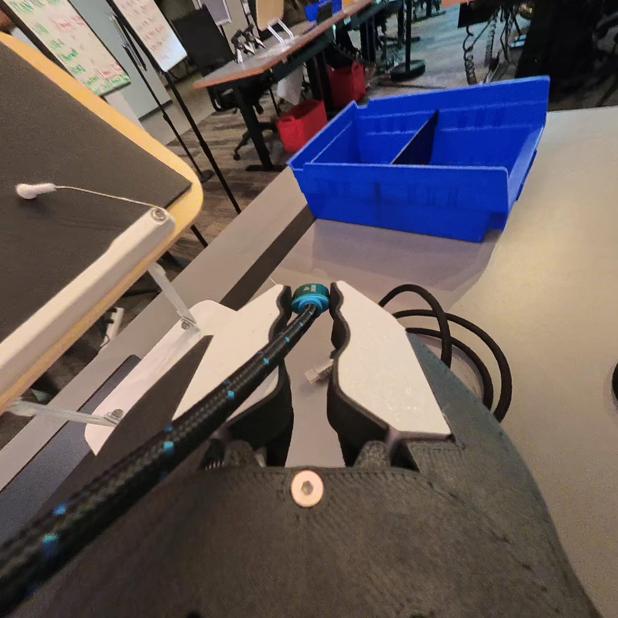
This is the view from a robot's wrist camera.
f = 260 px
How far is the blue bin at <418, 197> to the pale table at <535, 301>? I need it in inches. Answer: 6.7in.
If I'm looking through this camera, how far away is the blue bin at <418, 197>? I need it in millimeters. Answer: 319mm.
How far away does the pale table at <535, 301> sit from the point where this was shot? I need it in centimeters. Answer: 26.8cm.
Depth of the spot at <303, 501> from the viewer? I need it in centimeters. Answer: 4.9cm.
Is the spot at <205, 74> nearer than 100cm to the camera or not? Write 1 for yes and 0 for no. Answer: 0
